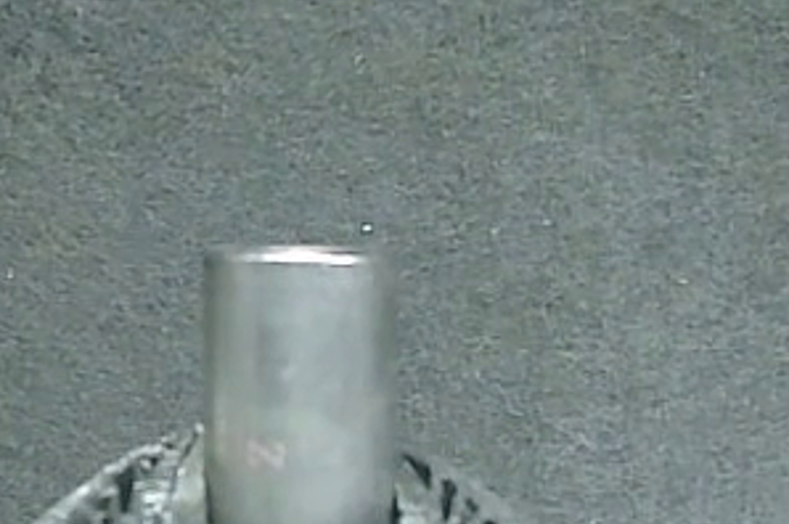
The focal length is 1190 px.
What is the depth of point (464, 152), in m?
0.208
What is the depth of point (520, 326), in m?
0.213
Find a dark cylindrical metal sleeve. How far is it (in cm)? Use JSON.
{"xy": [297, 321], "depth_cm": 11.2}
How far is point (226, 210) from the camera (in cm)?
21.0
